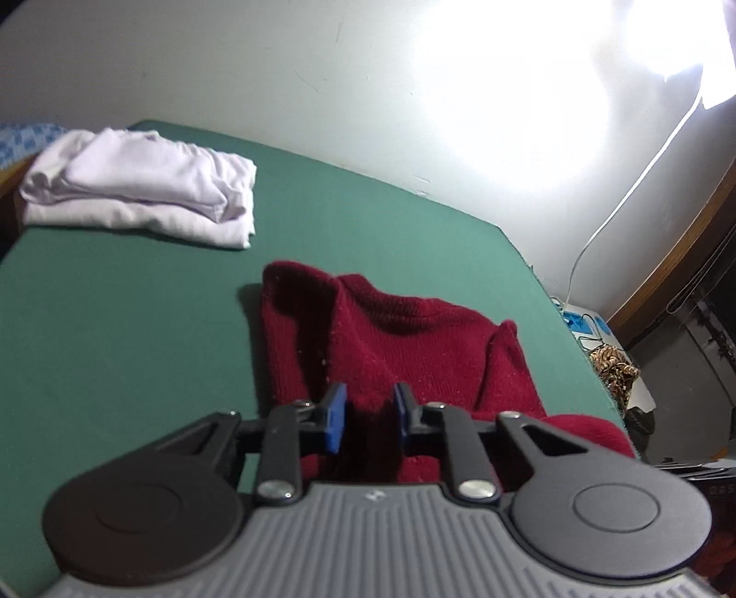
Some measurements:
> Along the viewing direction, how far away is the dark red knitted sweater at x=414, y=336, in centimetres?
33.4
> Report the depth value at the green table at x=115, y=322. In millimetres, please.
195
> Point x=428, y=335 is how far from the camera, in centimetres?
34.2
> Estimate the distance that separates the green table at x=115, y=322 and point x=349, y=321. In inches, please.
6.9
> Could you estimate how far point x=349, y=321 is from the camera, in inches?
9.8
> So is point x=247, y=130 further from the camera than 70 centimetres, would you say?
no
